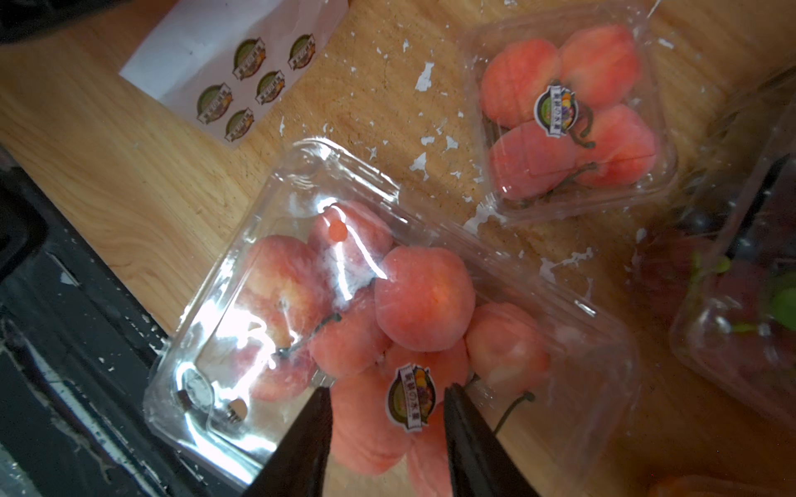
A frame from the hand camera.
How far do the fingertips need to slide left or right to match up with the round sticker at x=411, y=396? I need it in millimetres. Count right as positive.

8

Along the approach vector, what's the offset from the TCP to the round sticker at x=411, y=396? I need it in millimetres.

10

